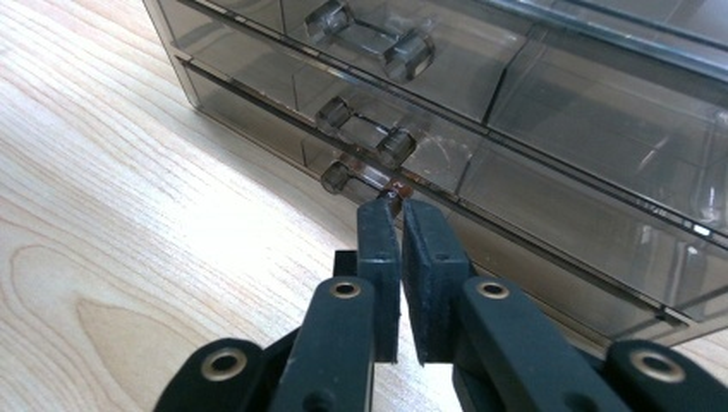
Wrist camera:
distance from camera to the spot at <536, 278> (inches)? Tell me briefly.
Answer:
The estimated depth of the spot at <536, 278> from the camera is 5.3 in.
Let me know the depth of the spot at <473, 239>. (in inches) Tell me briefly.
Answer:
From the viewpoint of this photo, the spot at <473, 239> is 5.6 in away.
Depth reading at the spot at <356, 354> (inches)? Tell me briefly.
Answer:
In camera coordinates, the spot at <356, 354> has a depth of 2.0 in.
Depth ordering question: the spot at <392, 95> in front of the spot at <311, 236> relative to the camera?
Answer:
yep
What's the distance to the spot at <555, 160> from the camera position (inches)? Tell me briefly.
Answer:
From the viewpoint of this photo, the spot at <555, 160> is 3.8 in away.
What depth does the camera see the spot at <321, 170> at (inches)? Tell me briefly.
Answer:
The spot at <321, 170> has a depth from the camera of 6.8 in.
